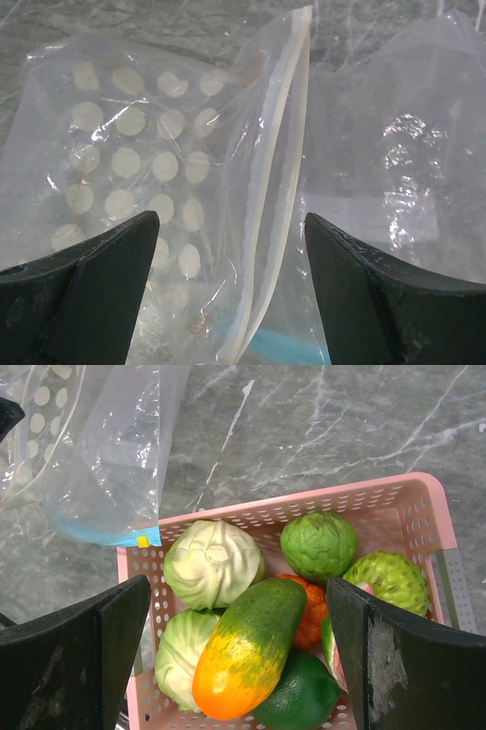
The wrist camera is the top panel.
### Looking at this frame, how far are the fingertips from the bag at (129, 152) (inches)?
7 inches

